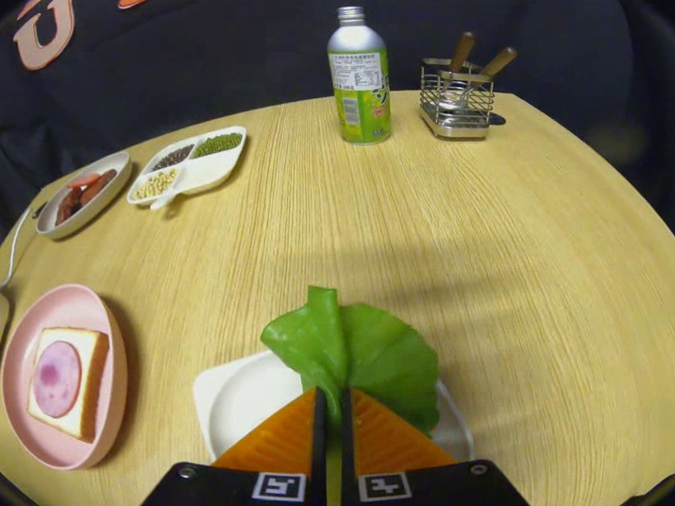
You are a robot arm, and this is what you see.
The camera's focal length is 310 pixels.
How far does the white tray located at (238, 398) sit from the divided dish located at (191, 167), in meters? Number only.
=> 0.318
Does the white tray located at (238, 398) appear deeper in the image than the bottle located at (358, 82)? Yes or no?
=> No.
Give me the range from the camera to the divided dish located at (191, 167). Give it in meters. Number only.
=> 0.347
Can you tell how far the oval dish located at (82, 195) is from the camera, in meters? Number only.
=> 0.372
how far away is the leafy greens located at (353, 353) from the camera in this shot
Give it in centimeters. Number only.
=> 14.7
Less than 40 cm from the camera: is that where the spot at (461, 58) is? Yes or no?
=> Yes.
